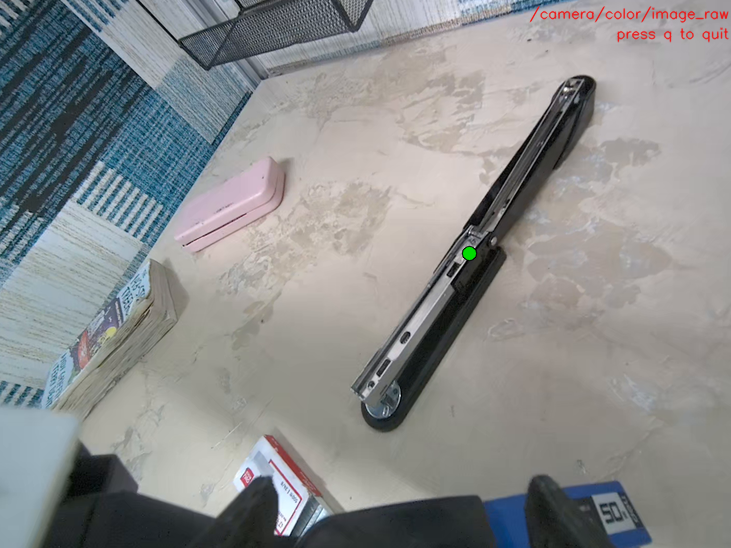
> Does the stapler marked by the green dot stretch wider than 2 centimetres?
yep
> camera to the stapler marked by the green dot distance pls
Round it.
24 centimetres
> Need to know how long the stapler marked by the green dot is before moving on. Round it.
28 centimetres
